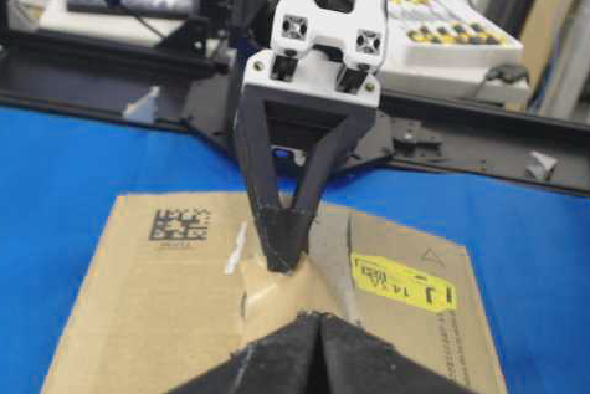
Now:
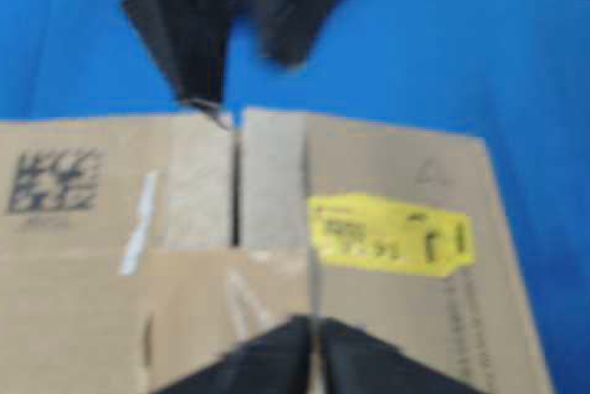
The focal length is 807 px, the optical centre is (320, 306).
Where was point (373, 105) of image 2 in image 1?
hidden
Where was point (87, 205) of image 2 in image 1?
[202, 237]
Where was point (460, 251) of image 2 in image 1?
[448, 301]
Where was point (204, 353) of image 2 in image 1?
[281, 320]
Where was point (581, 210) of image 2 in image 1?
[538, 333]
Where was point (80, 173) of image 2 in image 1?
[197, 221]
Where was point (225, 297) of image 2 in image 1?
[295, 293]
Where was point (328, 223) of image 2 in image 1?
[363, 268]
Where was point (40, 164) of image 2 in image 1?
[170, 215]
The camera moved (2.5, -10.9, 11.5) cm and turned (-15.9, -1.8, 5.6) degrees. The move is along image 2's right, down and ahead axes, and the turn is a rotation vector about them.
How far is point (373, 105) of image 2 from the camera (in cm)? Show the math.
Same point in image 1: hidden, so can't triangulate
Depth ≈ 51.8 cm
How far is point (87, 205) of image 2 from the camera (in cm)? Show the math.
Same point in image 1: (202, 237)
Lens distortion: small
With the camera's turn undone = (202, 237) rotated by (15.9, 1.8, -5.6) degrees = (203, 13)
Shift in y = 13 - 205 = -192 px
Pixels from centre = 13 - 306 = -293 px
Depth = (focal length · move down - pixels from centre · move ahead) / shift = (807 · (-10.9) - (-293) · 11.5) / (-192) = (-8796.3 - (-3369.5)) / (-192) = -5426.8 / (-192) = 28.3 cm
